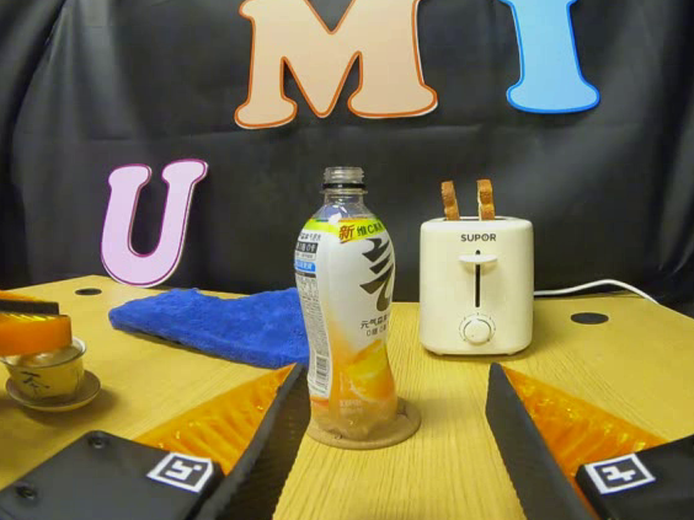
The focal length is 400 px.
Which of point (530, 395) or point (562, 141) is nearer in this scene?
point (530, 395)

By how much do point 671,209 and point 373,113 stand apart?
0.656 metres

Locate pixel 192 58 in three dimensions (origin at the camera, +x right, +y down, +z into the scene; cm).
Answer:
(-38.8, -51.4, 77.6)

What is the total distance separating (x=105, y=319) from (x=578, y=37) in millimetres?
1134

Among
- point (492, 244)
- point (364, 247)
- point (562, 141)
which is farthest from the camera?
point (562, 141)

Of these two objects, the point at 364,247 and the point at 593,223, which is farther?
the point at 593,223

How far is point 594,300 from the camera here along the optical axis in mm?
669

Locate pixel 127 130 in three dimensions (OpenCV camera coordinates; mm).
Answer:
(-555, -328, 823)

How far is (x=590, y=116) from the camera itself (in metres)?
0.608

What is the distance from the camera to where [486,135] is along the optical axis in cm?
67.9

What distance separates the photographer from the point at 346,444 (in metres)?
0.321

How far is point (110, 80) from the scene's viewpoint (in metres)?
0.784

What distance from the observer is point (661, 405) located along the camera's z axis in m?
0.289

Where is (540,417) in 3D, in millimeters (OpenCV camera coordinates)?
(59, 60, 108)

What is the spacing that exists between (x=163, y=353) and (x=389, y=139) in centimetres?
59.0

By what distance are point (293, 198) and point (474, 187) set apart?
365 millimetres

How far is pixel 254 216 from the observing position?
2.724ft

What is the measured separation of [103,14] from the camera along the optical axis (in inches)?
28.74

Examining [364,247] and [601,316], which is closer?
[364,247]

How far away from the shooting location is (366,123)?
0.734 metres

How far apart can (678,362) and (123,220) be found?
43.74 inches

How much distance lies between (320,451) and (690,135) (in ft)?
2.890

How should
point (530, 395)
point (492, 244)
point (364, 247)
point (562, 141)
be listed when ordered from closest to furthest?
point (530, 395) → point (364, 247) → point (492, 244) → point (562, 141)
